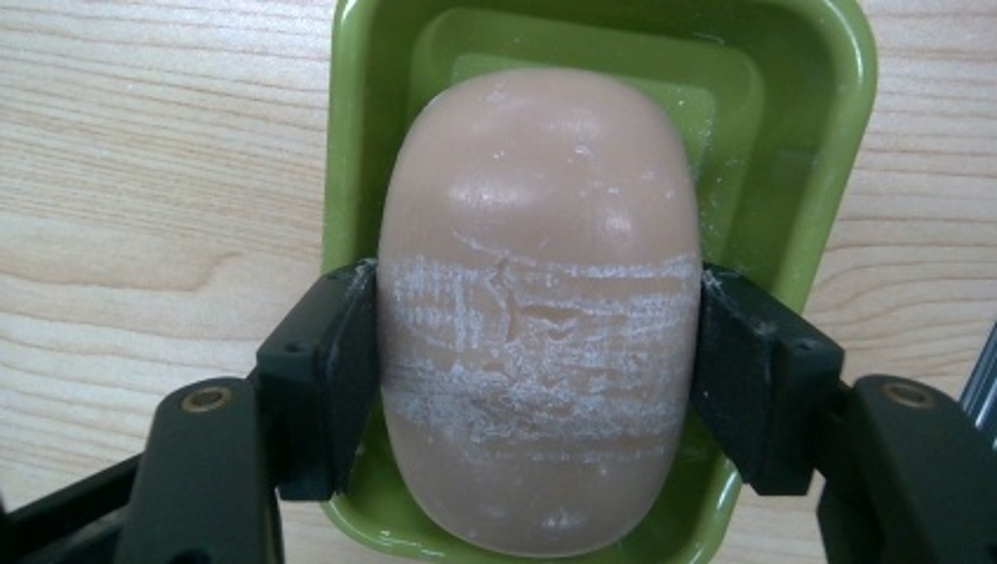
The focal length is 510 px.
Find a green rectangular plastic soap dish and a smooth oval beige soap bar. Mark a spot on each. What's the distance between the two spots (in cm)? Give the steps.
Green rectangular plastic soap dish: at (755, 66), depth ≈ 10.1 cm
Smooth oval beige soap bar: at (537, 254), depth ≈ 7.3 cm
Gap across the image ≈ 6.0 cm
Depth gap = 10.1 − 7.3 = 2.8 cm
Distance = √(gap across the image² + depth gap²) = √(6.0² + 2.8²) = 6.6 cm
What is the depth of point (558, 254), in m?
0.073
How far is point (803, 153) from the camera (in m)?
0.088
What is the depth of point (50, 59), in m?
0.126
